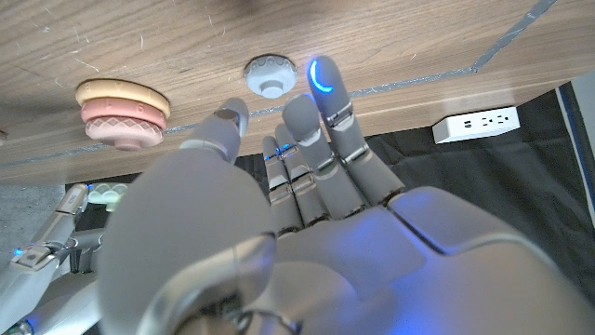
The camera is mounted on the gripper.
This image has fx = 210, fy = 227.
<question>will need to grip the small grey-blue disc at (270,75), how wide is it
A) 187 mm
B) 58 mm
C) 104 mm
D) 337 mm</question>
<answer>B</answer>
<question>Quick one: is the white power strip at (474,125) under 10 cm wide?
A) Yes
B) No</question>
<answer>A</answer>
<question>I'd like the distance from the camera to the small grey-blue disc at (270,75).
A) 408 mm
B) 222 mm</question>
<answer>B</answer>
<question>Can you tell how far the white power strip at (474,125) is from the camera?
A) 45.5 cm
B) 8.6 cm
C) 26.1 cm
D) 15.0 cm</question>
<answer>A</answer>
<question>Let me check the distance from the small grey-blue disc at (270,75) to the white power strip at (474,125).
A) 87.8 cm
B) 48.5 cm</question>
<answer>B</answer>
